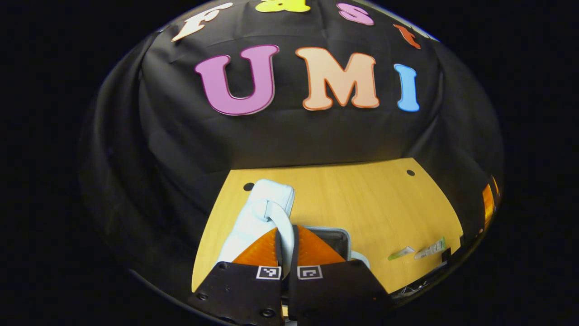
Camera distance of the point at 381,236?
0.370 m

I'd like to know which is nearer the camera: the point at 191,162 or the point at 232,63.
the point at 232,63

Depth to the point at 278,62, please.
0.375 m

Depth reading at the point at 272,83?
0.420 m

